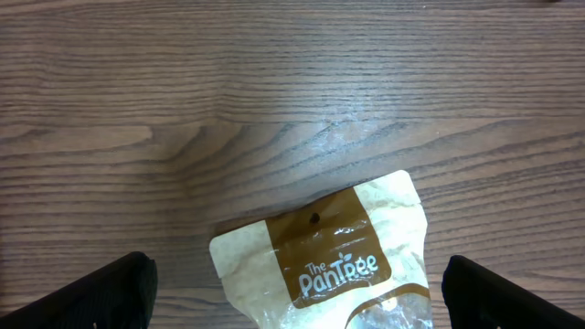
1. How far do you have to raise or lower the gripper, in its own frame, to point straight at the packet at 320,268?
Down by 7.8cm
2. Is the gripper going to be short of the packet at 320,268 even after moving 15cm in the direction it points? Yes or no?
No
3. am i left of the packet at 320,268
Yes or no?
Yes
